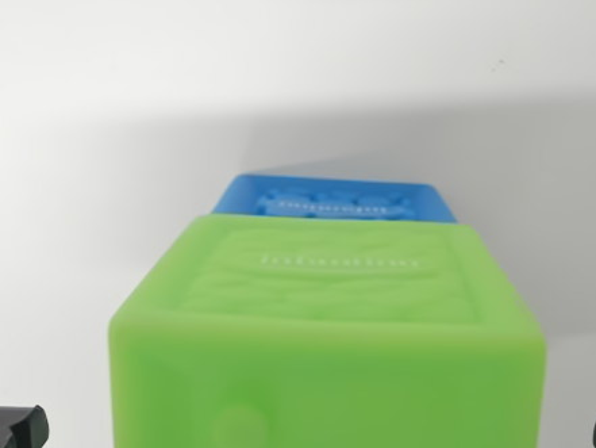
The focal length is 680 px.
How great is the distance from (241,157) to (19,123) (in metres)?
0.06

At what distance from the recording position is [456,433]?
0.09m

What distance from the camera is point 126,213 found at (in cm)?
19.0

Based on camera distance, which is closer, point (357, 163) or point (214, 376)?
point (214, 376)

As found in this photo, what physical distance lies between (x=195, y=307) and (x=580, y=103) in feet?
0.42

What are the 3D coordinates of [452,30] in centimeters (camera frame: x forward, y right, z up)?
(17.4, 3.9, 4.9)

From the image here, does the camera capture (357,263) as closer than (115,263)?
Yes

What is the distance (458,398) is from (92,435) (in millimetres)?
154

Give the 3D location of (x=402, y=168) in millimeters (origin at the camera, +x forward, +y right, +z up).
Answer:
(183, 28, 15)

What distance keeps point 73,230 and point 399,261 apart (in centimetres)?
11.3

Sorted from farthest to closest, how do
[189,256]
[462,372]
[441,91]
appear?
1. [441,91]
2. [189,256]
3. [462,372]

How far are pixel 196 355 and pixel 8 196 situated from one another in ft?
0.42

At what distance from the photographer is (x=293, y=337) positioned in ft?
0.28

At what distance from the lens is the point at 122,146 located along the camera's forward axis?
0.610ft

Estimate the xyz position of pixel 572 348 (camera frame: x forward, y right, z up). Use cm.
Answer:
(19.3, 7.9, -3.6)

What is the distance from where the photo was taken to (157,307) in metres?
0.09

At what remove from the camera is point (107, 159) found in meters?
0.19

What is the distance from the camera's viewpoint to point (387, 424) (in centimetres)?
8.6

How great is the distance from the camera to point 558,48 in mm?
173

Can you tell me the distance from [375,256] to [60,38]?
112mm

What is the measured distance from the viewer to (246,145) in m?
0.18

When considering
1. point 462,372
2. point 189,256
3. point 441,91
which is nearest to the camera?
point 462,372

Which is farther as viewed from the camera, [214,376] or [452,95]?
[452,95]
